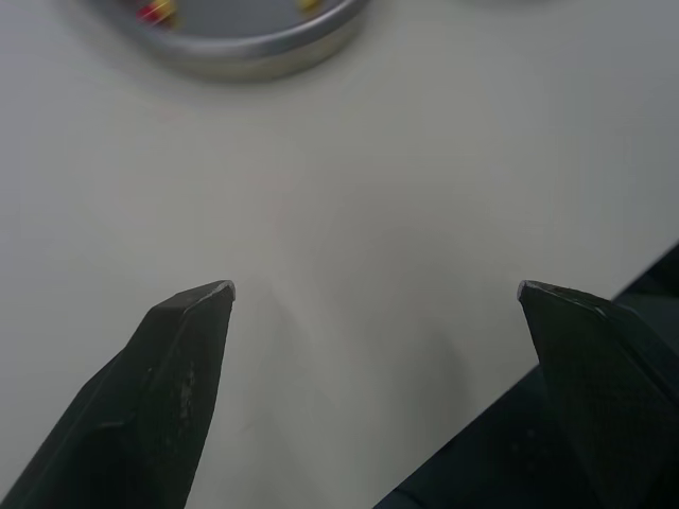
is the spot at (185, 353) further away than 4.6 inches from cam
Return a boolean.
False

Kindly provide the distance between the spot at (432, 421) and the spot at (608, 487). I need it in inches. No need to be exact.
Measured point to point, the spot at (432, 421) and the spot at (608, 487) are 2 inches apart.

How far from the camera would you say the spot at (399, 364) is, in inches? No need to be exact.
Measured from the camera, the spot at (399, 364) is 5 inches away.

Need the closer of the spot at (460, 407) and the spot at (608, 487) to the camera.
Looking at the spot at (460, 407) and the spot at (608, 487), what sits nearer the lens is the spot at (608, 487).

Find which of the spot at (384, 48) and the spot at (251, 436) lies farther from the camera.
Of the spot at (384, 48) and the spot at (251, 436), the more remote from the camera is the spot at (384, 48).

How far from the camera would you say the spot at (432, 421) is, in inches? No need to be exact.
Measured from the camera, the spot at (432, 421) is 5 inches away.

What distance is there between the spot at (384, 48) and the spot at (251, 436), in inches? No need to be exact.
The Euclidean distance from the spot at (384, 48) to the spot at (251, 436) measures 6 inches.

